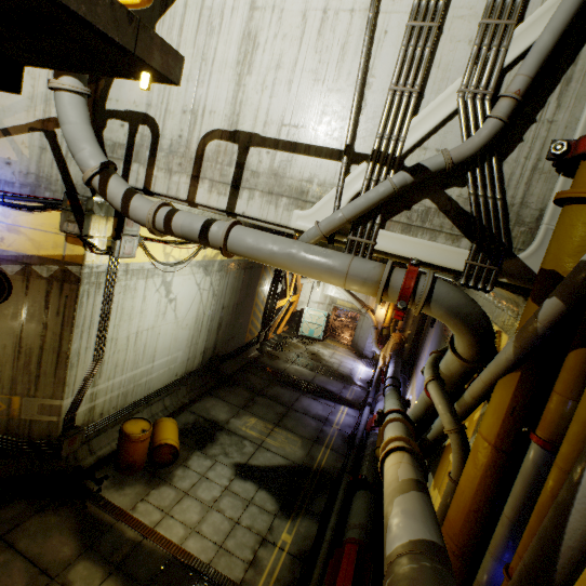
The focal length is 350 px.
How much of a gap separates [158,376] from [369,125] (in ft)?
32.5

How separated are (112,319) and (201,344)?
16.5 ft

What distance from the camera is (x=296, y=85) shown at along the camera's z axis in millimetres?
5409

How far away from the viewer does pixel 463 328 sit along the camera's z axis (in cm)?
468

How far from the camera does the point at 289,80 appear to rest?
5437mm

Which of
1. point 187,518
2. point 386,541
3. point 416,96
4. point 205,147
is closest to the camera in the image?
point 386,541

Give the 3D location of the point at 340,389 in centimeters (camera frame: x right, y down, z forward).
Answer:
(230, 477, 1738)

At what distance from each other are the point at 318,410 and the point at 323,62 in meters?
12.9

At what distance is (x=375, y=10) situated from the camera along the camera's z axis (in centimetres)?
483

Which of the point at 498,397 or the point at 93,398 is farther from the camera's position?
the point at 93,398

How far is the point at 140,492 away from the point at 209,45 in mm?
9976

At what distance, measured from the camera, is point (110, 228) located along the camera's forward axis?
7.80 metres

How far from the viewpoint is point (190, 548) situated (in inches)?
303

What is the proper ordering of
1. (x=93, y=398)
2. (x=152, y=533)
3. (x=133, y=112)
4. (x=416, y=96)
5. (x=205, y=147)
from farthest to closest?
1. (x=93, y=398)
2. (x=152, y=533)
3. (x=133, y=112)
4. (x=205, y=147)
5. (x=416, y=96)

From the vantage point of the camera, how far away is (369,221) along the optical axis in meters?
5.15

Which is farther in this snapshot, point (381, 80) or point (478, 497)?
point (381, 80)

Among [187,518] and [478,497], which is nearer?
[478,497]

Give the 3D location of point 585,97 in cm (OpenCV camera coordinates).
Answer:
(360, -241, 429)

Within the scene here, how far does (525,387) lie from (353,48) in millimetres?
5167

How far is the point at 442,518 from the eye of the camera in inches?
208

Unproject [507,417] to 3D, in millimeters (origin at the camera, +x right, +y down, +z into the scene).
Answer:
(2529, 1469, 4221)

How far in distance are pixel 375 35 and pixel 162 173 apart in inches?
166

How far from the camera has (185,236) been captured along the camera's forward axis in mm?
5750
